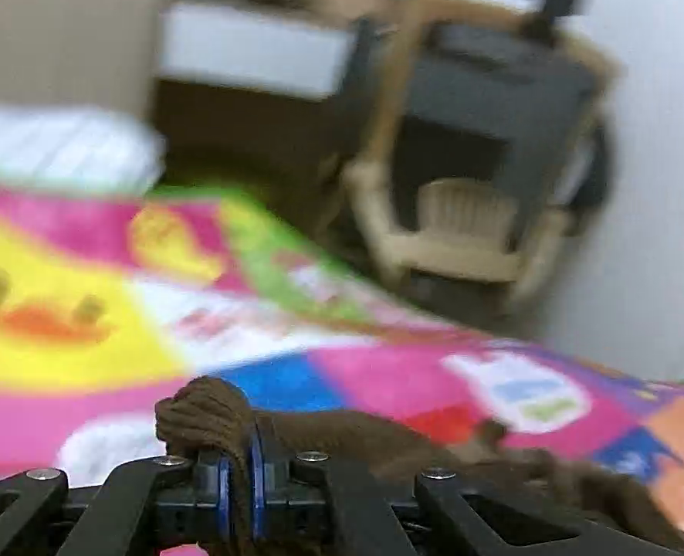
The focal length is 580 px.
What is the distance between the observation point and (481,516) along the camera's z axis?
0.088 metres

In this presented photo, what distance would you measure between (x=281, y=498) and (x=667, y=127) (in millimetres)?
944

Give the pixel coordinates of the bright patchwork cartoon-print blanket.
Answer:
(49, 338)

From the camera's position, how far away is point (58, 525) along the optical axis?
78 mm

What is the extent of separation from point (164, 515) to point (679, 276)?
2.947 ft

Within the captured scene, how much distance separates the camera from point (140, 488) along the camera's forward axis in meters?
0.088

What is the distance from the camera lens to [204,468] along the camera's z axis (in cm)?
10.3

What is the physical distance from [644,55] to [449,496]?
3.288 ft

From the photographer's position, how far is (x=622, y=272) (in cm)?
89.3

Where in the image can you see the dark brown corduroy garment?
[527, 473]

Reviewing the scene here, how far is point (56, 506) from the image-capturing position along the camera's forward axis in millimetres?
80

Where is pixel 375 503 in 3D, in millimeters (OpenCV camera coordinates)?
(6, 35, 86)

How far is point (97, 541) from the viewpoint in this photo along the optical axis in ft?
0.223

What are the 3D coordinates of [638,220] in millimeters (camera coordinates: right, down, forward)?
(500, -96, 869)

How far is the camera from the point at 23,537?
0.219ft
